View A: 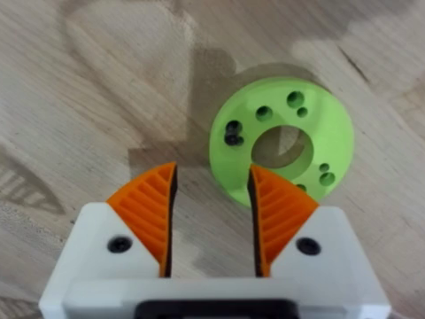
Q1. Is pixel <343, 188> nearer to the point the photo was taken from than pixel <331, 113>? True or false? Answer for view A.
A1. False

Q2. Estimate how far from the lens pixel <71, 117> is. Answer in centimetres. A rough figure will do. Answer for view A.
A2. 21 centimeters

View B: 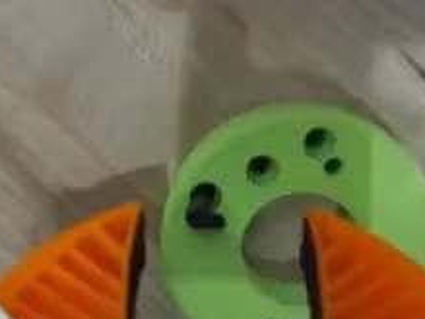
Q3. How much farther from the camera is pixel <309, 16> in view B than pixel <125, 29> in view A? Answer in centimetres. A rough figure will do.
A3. 4 centimeters

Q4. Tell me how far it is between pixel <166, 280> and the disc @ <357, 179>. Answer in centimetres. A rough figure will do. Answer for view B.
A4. 7 centimeters

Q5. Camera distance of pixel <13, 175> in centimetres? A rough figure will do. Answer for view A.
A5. 22 centimeters

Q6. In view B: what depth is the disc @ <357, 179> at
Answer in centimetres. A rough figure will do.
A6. 22 centimeters

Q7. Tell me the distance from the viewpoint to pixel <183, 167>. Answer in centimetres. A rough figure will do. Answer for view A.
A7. 23 centimeters

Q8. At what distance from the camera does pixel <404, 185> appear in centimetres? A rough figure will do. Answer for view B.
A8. 22 centimeters

